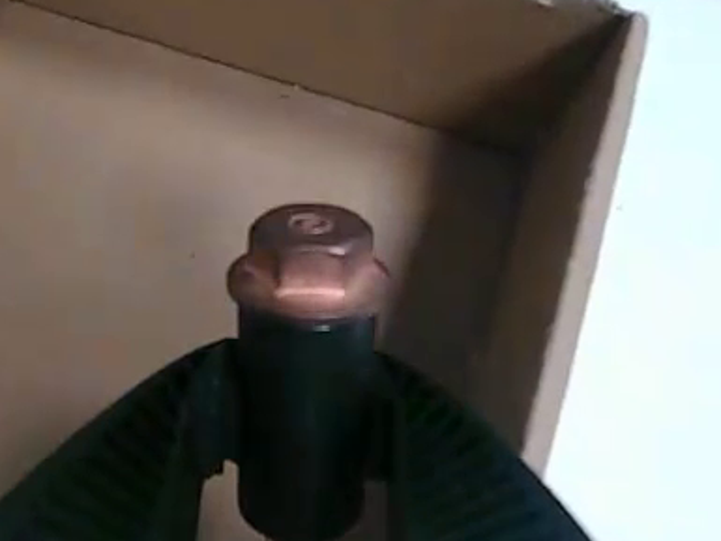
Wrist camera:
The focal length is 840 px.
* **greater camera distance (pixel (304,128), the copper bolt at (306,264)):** Pixel (304,128).
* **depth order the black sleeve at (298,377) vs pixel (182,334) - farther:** Pixel (182,334).
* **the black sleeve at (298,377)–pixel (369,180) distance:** 95 mm.
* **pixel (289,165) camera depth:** 205 mm.
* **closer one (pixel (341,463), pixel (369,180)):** Pixel (341,463).
